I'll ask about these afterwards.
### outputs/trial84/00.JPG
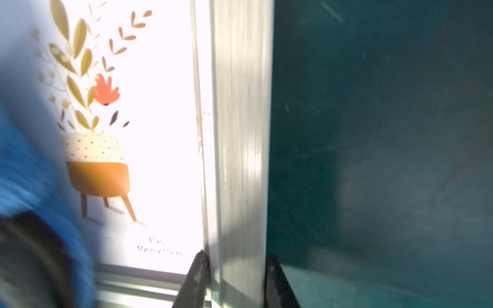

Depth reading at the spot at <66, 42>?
Approximately 0.074 meters

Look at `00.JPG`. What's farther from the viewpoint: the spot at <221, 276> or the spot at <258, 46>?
The spot at <221, 276>

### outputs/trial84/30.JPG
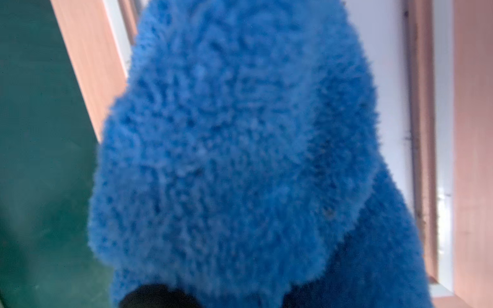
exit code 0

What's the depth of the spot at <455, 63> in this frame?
Approximately 0.099 meters

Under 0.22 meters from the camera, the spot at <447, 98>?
Yes

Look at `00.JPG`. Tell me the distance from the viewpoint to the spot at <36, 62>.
Approximately 0.077 meters

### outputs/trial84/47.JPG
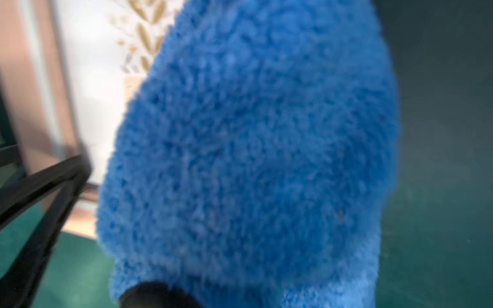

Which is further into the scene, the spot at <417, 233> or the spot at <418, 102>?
The spot at <417, 233>

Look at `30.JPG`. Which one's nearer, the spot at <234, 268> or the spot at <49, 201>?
The spot at <234, 268>

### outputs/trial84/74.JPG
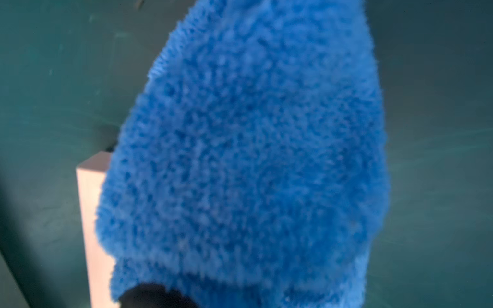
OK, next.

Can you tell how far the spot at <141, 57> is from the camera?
Approximately 0.108 meters

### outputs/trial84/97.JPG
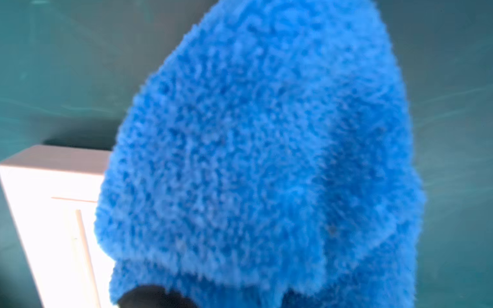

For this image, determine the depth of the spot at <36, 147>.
Approximately 0.100 meters

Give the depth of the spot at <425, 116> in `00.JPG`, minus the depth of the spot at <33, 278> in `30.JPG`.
-0.042 meters

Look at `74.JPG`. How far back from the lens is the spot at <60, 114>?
Approximately 0.117 meters

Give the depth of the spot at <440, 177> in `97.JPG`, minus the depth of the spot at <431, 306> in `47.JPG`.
-0.030 meters

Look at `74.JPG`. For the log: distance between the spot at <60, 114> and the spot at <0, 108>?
Approximately 0.039 meters

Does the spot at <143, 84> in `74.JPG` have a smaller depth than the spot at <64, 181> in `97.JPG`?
No

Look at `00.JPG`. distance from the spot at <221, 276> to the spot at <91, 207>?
Approximately 0.069 meters

